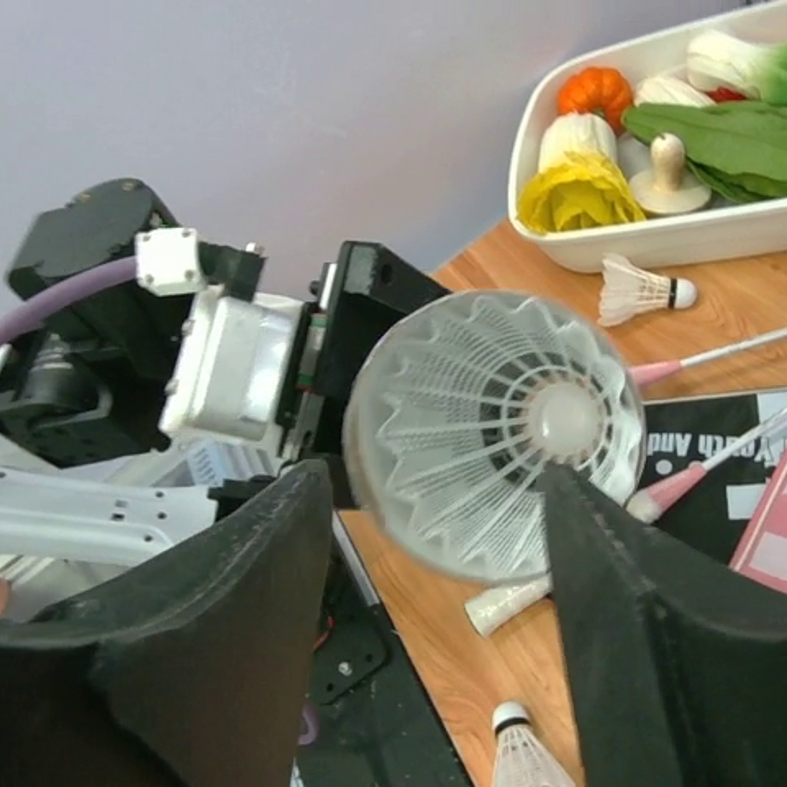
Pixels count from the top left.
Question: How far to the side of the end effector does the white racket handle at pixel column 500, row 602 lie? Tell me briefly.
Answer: From here, 0.048 m right.

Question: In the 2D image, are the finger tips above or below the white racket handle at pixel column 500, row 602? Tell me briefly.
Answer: The finger tips appear above the white racket handle at pixel column 500, row 602 in the 2D image.

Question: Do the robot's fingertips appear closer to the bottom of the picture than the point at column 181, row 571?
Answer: No.

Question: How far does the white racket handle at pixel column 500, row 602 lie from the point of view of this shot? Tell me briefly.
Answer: Somewhere near 0.525 m.

